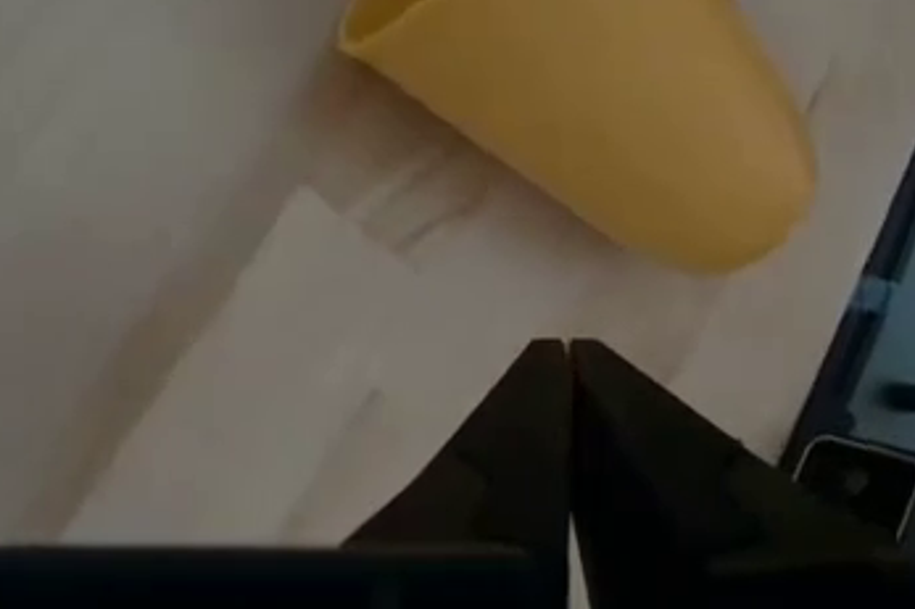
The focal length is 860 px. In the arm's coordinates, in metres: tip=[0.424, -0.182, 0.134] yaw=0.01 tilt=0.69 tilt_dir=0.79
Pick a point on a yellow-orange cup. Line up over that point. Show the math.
Yellow-orange cup: pixel (581, 43)
Going straight down, the gripper lands at: (275, 358)
Offset right in the image ≈ 0.041 m
Offset up in the image ≈ 0.069 m
Image right, in the arm's axes = (cos(yaw), sin(yaw)) = (cos(0.01), sin(0.01)) = (1.000, 0.010)
Image up, in the arm's axes = (-sin(yaw), cos(yaw)) = (-0.010, 1.000)
Move = offset right × image right + offset up × image up = 0.041 × (1.000, 0.010) + 0.069 × (-0.010, 1.000) = (0.040, 0.069) m
New position = tip + move = (0.424, -0.182) + (0.040, 0.069) = (0.464, -0.113) m
Length of the move = √(0.040² + 0.069²) = 0.080 m
Lined up to begin with (within 0.02 m)? 0.080 ≥ 0.02, so no
